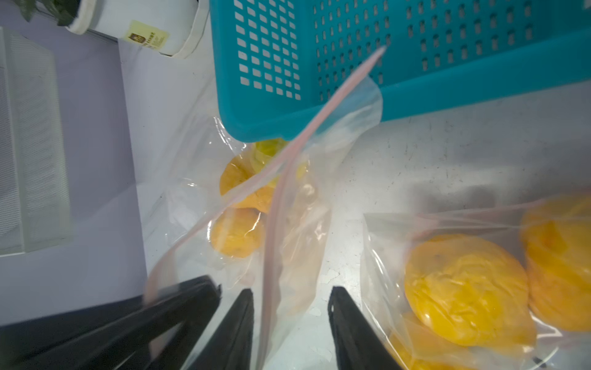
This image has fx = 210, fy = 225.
Would pushing the bright yellow fruit at pixel [464, 278] toward the gripper mean moving it leftward in the camera's view?
(A) yes
(B) no
=> (A)
Sorting detections by x descending, would the teal slotted plastic basket at pixel [468, 51] come after or before an object sitting exactly at the image centre?
(A) before
(B) after
=> (A)
